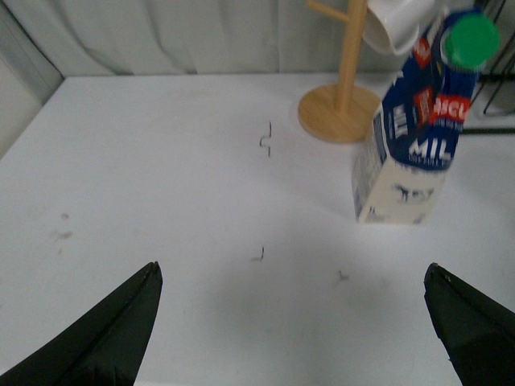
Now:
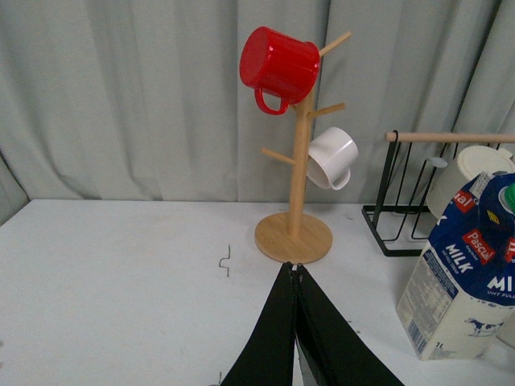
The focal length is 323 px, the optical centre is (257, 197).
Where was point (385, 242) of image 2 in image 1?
hidden
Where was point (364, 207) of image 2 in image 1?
hidden
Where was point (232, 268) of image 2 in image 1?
[274, 148]
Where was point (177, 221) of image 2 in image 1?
[214, 97]
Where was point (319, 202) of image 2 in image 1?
[374, 71]
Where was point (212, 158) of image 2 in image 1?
[248, 18]
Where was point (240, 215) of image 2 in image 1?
[282, 88]
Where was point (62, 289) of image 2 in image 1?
[109, 168]
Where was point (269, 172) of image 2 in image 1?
[316, 34]
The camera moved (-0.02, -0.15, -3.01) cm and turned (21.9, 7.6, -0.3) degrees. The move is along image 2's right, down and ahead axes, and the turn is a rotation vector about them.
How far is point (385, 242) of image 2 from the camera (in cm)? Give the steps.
Same point in image 1: hidden, so can't triangulate
Depth ≈ 52.0 cm
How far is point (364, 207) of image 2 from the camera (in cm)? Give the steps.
Same point in image 1: hidden, so can't triangulate
Depth ≈ 60.1 cm
